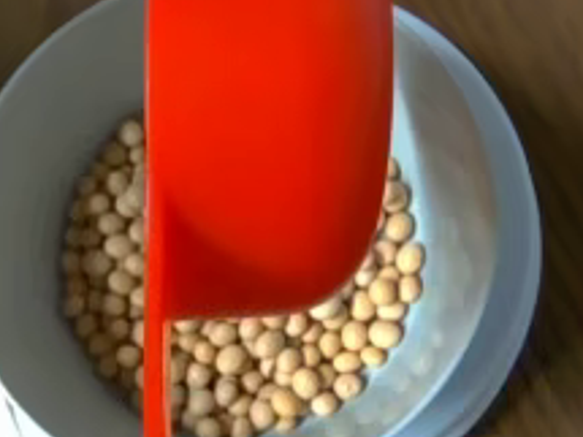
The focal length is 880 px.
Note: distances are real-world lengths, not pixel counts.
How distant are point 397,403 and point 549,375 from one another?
3.33 inches

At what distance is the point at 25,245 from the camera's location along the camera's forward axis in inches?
8.55

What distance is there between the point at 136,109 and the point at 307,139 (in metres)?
0.145

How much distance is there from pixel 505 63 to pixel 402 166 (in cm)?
7.5

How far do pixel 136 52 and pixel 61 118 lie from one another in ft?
0.083

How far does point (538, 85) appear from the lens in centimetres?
28.2

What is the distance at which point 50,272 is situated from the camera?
0.225 meters

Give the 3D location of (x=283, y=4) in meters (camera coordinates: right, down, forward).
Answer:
(-0.001, -0.024, 0.101)

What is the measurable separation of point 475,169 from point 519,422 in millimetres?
97

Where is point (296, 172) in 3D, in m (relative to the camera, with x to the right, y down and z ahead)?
(0.000, -0.005, 0.100)

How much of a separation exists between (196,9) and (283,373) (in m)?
0.135

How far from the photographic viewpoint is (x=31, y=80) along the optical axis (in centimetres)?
20.5

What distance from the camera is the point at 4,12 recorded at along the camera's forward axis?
304 mm

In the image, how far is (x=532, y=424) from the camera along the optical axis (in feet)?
0.845

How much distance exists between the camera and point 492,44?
286 millimetres

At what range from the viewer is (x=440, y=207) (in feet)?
0.704

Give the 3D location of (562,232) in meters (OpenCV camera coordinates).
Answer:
(0.077, 0.004, 0.270)

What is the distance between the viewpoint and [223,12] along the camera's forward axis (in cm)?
9.9
